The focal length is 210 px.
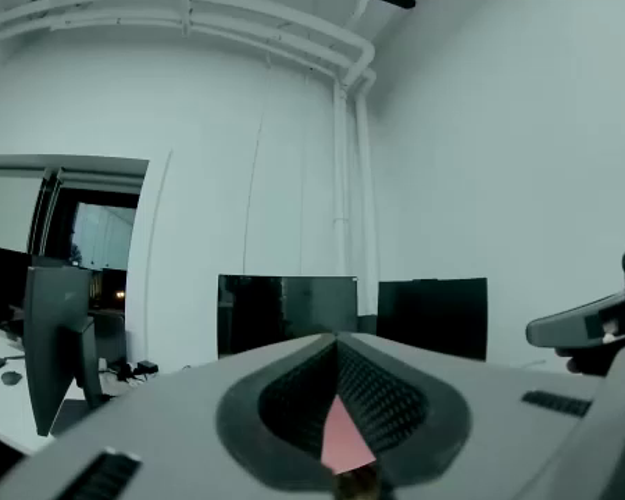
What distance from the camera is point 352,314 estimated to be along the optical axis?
962mm

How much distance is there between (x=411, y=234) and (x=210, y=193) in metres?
1.207

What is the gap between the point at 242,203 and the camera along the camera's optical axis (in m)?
1.095

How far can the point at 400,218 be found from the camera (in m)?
1.336

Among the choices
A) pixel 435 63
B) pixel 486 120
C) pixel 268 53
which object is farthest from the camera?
pixel 268 53

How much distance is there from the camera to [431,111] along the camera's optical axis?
109.3 cm

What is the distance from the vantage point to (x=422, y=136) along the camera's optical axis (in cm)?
117.0

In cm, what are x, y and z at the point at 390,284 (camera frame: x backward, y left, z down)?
(-101.8, -39.8, 17.8)

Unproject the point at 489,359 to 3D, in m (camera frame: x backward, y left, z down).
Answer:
(-0.712, -0.792, 0.522)

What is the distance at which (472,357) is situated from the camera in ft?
1.989

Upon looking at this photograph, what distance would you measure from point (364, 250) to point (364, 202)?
0.329 m

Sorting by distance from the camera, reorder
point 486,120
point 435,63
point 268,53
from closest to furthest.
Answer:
point 486,120, point 435,63, point 268,53

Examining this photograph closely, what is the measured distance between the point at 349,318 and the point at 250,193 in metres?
0.833

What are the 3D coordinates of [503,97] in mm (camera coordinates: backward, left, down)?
(-646, -956, -768)

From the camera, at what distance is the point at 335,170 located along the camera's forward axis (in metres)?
1.284

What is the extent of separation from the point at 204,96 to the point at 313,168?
0.858 m

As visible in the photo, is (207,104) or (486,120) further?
(207,104)

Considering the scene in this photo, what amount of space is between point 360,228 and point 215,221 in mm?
864

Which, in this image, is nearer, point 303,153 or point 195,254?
point 195,254

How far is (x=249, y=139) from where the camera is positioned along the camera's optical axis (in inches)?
45.29

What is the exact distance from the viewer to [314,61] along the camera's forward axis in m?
1.311

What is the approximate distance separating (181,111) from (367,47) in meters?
1.315

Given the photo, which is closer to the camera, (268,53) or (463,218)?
(463,218)
